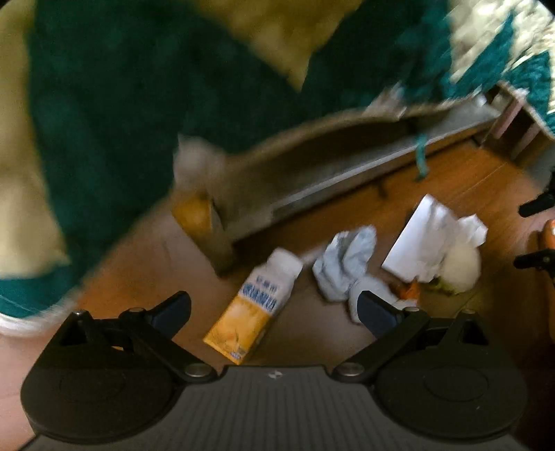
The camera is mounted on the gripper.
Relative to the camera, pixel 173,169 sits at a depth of 4.2 inches.
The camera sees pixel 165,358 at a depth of 2.6 inches.
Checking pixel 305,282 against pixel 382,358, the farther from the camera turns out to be pixel 305,282.
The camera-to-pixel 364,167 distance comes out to 10.0 inches.
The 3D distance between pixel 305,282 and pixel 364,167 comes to 6.0 inches.
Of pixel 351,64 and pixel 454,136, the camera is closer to pixel 351,64.
